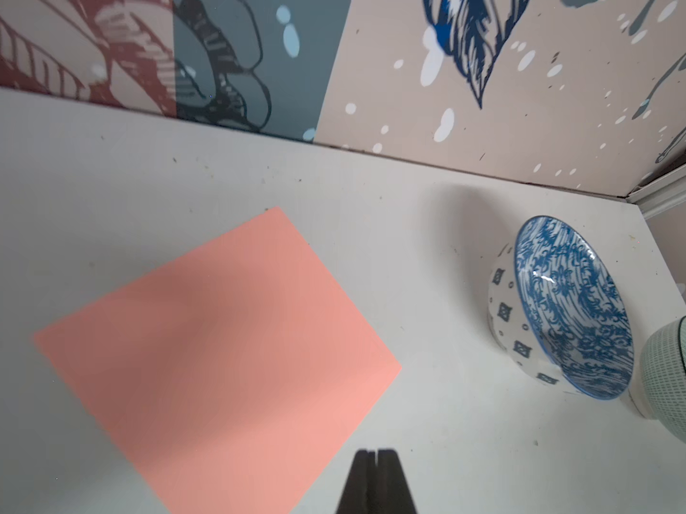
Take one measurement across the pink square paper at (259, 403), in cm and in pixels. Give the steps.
Real size ≈ 11.9 cm
Edges: (153, 271), (317, 476)
Size in pixels = √((317 - 153)² + (476 - 271)²) = 263 px
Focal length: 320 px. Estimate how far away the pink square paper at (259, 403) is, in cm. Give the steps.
Distance = focal length · real size / size in pixels = 320 · 11.9 / 263 = 14.5 cm
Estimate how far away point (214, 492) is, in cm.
13.3
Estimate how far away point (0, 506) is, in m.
0.105
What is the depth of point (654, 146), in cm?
45.4
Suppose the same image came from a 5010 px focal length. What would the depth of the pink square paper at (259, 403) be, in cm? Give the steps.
Distance = focal length · real size / size in pixels = 5010 · 11.9 / 263 = 226.7 cm
